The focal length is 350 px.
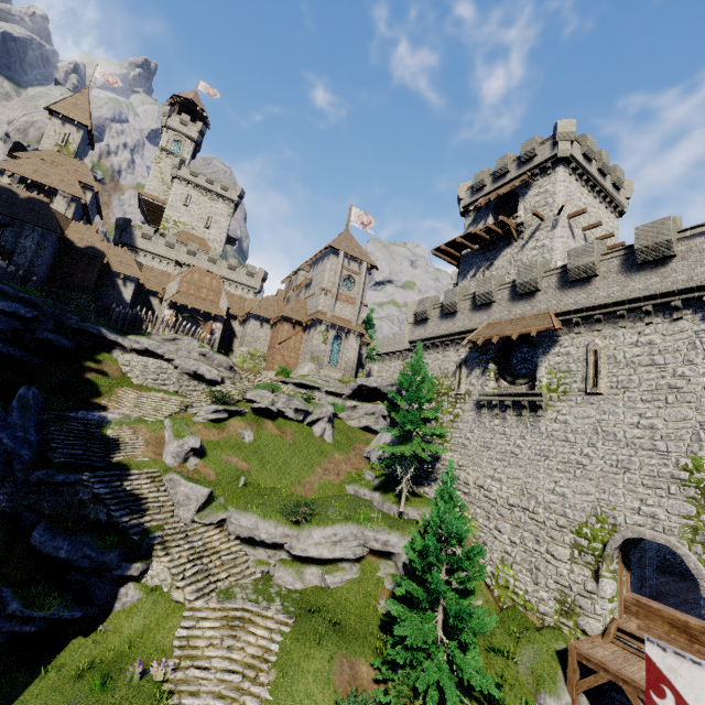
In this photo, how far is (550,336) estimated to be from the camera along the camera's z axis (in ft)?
64.5

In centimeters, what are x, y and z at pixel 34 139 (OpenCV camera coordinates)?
(-7027, -4713, 7794)

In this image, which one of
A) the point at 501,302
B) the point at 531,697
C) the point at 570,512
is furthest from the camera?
the point at 501,302

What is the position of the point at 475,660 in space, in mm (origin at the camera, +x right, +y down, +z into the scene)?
(4404, 11041, 12641)

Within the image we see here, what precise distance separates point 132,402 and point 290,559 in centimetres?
1631

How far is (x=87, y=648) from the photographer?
12.9m

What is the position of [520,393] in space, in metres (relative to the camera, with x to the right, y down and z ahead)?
(9.39, 2.31, 19.70)

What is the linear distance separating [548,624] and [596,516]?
5.23m

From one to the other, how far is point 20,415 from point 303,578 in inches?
634

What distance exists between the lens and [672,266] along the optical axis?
15336mm

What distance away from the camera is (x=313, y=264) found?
150ft

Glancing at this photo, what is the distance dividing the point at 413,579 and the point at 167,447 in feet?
51.5

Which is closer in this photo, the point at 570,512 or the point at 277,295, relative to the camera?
the point at 570,512

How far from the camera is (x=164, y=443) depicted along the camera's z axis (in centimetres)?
2164

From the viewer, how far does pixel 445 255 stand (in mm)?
36594

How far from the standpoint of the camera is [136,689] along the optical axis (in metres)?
11.3

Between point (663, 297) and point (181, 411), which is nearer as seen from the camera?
point (663, 297)

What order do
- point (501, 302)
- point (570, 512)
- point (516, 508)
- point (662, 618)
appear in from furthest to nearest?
point (501, 302) → point (516, 508) → point (570, 512) → point (662, 618)

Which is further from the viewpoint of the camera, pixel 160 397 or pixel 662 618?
pixel 160 397

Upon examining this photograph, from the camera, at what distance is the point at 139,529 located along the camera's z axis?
51.9 ft

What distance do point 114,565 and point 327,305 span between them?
31060 mm

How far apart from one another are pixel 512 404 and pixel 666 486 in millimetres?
7536

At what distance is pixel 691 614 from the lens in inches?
715
